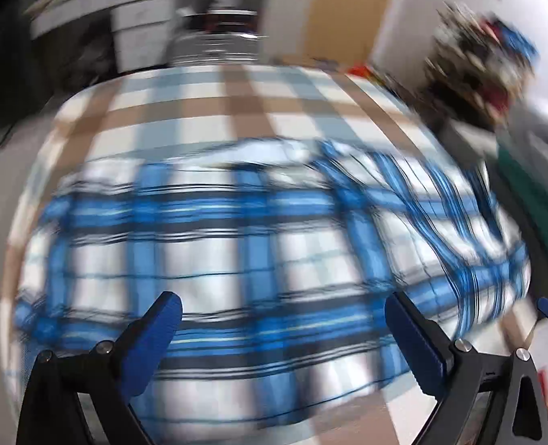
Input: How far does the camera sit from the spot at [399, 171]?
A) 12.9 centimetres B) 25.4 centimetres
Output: B
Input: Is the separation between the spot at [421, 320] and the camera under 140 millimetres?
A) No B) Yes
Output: B
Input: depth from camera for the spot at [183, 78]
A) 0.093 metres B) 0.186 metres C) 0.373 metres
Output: C
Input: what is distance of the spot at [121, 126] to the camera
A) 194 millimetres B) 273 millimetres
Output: B
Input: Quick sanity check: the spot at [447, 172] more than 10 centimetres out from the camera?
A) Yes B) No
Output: A
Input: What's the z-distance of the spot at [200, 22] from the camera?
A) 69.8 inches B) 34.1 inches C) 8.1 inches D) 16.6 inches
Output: B
